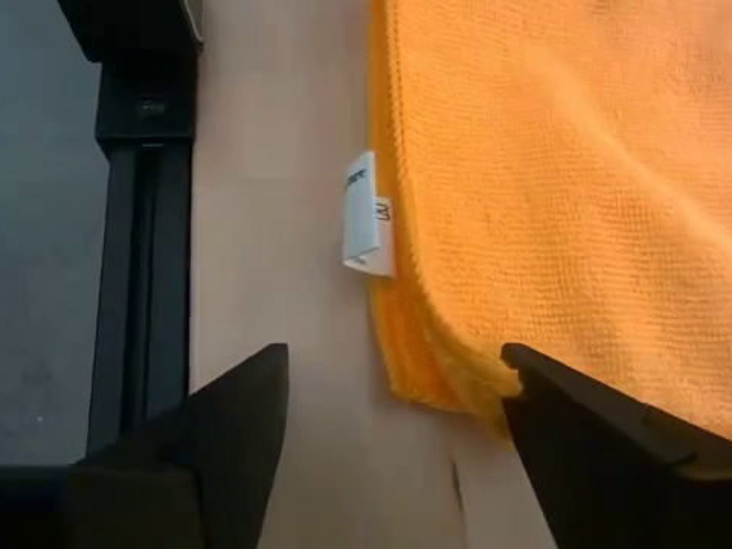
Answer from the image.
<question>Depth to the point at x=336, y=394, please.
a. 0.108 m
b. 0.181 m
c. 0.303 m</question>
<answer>a</answer>
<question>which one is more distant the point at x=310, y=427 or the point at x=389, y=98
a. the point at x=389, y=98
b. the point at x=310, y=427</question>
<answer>a</answer>
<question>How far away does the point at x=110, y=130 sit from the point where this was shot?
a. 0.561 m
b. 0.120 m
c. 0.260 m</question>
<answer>b</answer>
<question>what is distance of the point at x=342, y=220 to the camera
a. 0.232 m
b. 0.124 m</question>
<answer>b</answer>
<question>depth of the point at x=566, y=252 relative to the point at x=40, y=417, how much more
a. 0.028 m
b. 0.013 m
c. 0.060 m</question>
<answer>a</answer>
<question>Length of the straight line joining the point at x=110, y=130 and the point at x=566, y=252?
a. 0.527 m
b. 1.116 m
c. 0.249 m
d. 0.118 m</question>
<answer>d</answer>
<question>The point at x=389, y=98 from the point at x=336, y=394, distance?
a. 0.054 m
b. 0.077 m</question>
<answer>b</answer>
